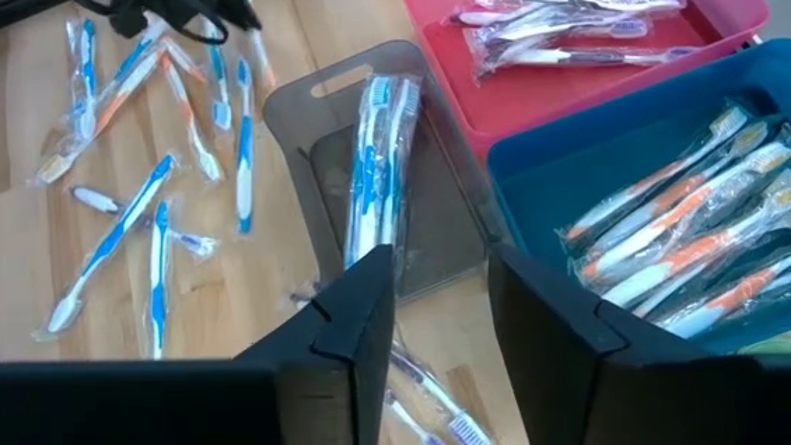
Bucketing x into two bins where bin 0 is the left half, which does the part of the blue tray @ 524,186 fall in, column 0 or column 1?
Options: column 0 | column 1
column 1
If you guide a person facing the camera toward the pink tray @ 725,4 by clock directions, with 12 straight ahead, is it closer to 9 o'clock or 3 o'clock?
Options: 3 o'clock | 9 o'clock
9 o'clock
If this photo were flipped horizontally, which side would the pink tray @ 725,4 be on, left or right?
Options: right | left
left
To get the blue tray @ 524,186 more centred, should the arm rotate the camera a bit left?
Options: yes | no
no
